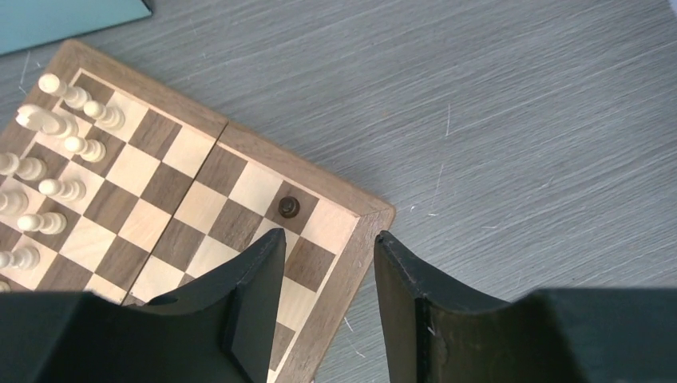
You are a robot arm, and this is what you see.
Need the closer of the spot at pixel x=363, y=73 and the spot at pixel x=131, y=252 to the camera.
the spot at pixel x=131, y=252

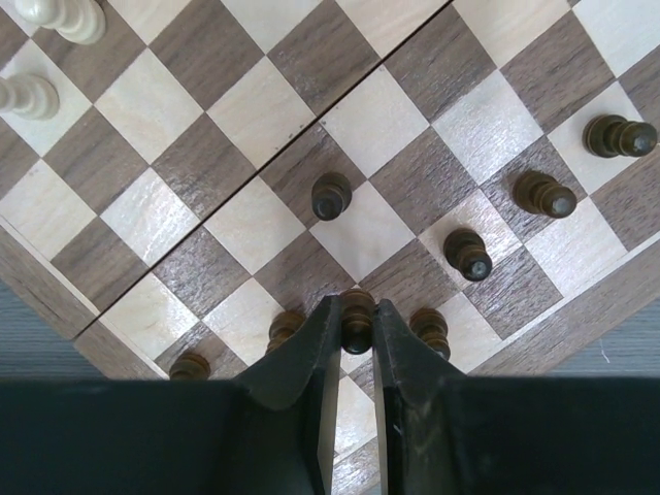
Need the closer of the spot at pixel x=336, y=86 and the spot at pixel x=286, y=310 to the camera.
the spot at pixel x=336, y=86

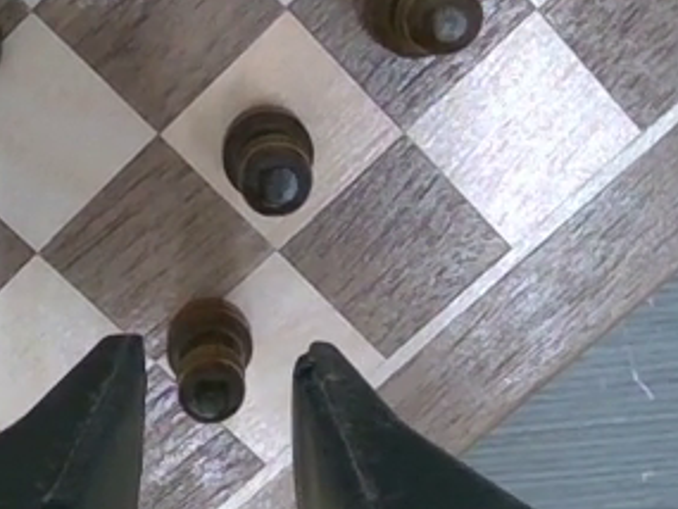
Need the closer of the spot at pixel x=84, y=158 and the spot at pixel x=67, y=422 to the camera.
the spot at pixel x=67, y=422

